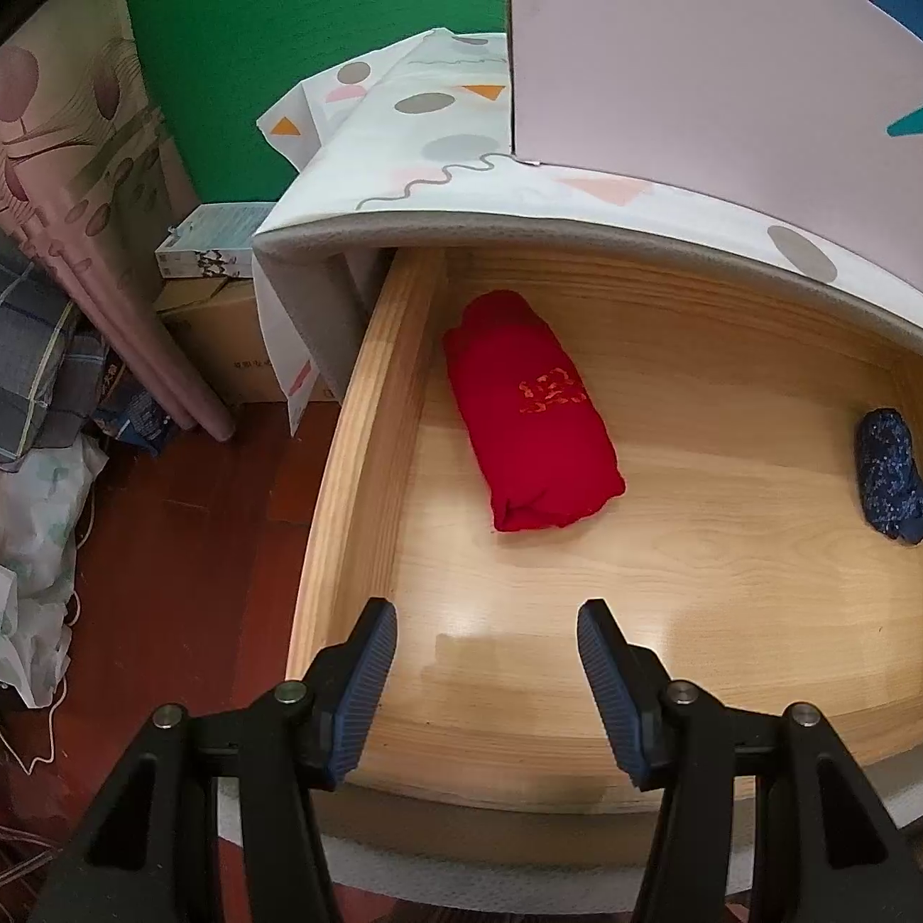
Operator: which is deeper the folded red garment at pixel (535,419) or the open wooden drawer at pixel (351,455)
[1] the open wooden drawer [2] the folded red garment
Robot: 2
